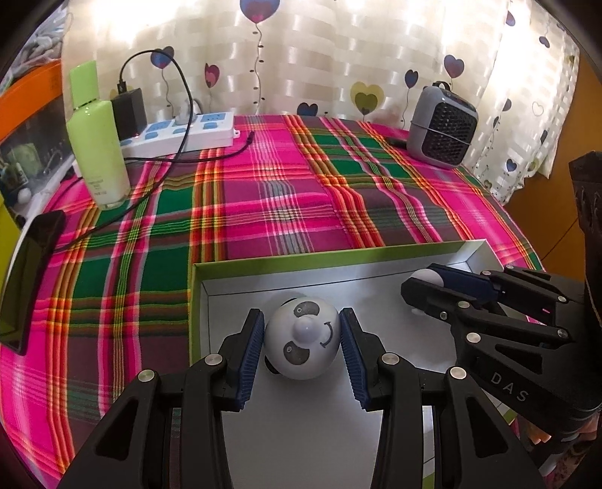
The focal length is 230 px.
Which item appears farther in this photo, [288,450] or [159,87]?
[159,87]

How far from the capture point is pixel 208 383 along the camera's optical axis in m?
0.063

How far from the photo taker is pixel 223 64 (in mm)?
270

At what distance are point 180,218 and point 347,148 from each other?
0.238 meters

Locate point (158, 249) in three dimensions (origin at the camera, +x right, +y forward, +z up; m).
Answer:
(-0.110, 0.155, 0.005)

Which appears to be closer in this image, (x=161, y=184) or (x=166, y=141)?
(x=161, y=184)

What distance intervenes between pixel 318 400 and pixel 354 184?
8.22 inches

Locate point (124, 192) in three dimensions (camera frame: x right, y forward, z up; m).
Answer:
(-0.179, 0.180, 0.064)

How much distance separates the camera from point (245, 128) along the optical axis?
0.298 metres

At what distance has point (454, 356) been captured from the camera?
0.132 metres

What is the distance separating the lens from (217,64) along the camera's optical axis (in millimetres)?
270

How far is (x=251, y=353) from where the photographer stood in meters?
0.087

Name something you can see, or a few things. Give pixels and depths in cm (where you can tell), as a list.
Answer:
- white power strip [180, 135]: 22.5 cm
- white panda-face ball [303, 340]: 10.1 cm
- grey fan heater [442, 127]: 25.9 cm
- green bottle [98, 150]
- black phone [29, 285]
- open grey box [240, 280]: 13.2 cm

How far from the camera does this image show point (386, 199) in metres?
0.225

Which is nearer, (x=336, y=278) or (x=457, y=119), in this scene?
(x=336, y=278)

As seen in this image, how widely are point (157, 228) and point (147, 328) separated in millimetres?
88

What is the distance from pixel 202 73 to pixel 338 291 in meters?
0.409

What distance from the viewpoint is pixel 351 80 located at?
353 millimetres
